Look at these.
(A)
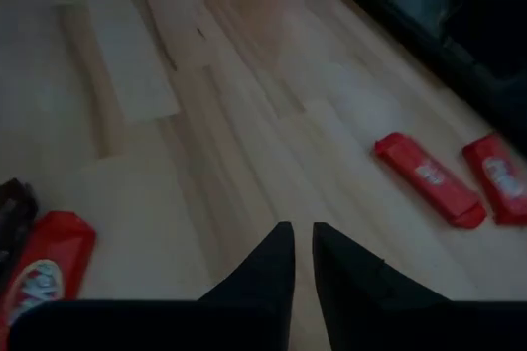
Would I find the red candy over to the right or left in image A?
left

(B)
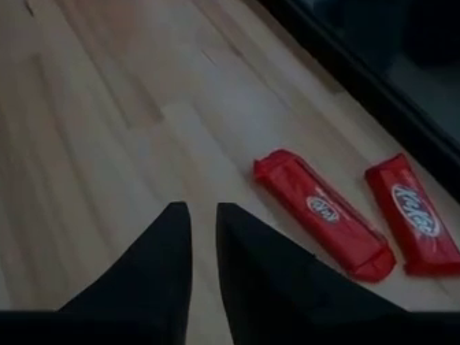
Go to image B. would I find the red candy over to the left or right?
right

